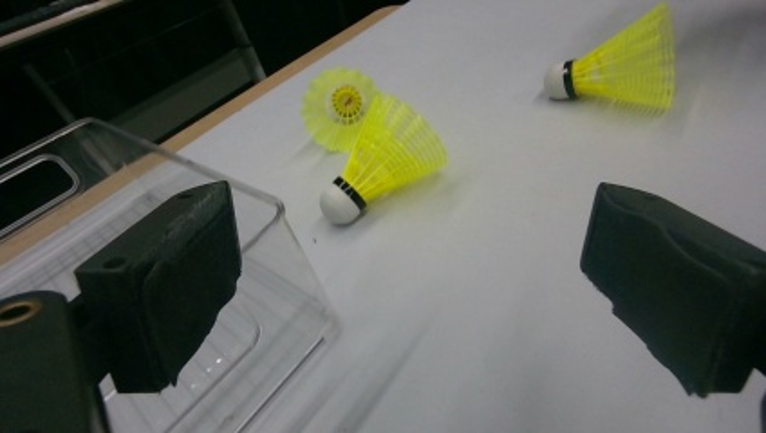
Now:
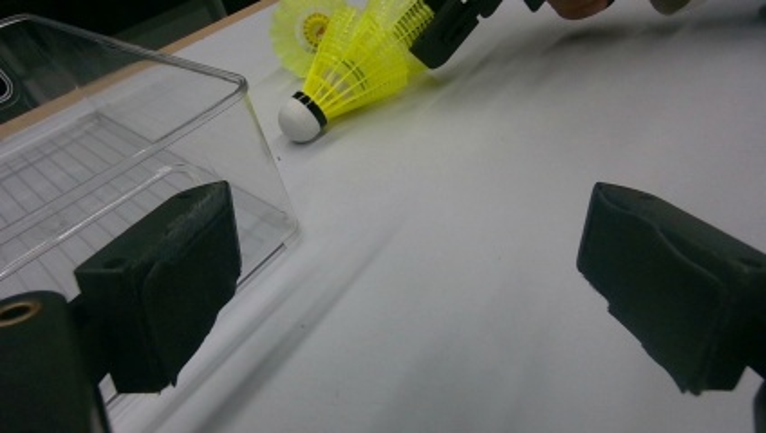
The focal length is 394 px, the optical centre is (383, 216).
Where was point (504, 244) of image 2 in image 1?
[542, 337]
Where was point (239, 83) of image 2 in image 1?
[277, 208]
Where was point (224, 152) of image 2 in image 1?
[265, 273]
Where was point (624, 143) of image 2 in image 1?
hidden
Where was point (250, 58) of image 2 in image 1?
[284, 129]
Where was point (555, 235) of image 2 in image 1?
[595, 327]
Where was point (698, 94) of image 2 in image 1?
[739, 155]
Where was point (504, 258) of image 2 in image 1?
[543, 355]
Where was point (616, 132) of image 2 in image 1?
hidden
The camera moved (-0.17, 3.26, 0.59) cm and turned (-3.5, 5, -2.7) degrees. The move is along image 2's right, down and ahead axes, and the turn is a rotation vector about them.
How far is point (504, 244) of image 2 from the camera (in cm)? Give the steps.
Same point in image 1: (542, 337)
Lens distortion: small
Corrected for the turn = (542, 337) rotated by (3.5, -5, 2.7) degrees = (496, 314)
Disparity in y = 314 - 244 = 70 px
Pixels from centre = 314 - 216 = 98 px
Depth = (focal length * move down - pixels from centre * move ahead) / disparity = (394 * 3.26 - 98 * 0.59) / 70 = (1284.44 - 57.82) / 70 = 1226.62 / 70 = 17.5 cm
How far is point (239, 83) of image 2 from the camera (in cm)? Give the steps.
Same point in image 1: (277, 208)
Lens distortion: small
Corrected for the turn = (277, 208) rotated by (3.5, -5, 2.7) degrees = (240, 177)
Disparity in y = 177 - 83 = 94 px
Pixels from centre = 177 - 216 = -39 px
Depth = (focal length * move down - pixels from centre * move ahead) / disparity = (394 * 3.26 - (-39) * 0.59) / 94 = (1284.44 - (-23.01)) / 94 = 1307.45 / 94 = 13.9 cm
